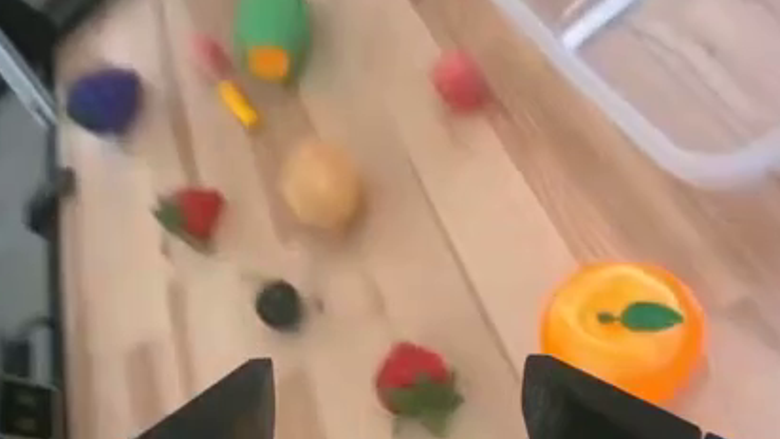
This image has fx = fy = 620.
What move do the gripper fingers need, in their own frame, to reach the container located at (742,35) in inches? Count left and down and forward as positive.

-6.3, -2.3, 7.2

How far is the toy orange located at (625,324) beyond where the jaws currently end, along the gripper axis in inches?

3.4

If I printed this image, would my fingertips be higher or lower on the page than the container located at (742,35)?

lower

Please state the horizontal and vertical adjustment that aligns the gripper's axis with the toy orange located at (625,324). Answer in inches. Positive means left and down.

-3.2, 1.2

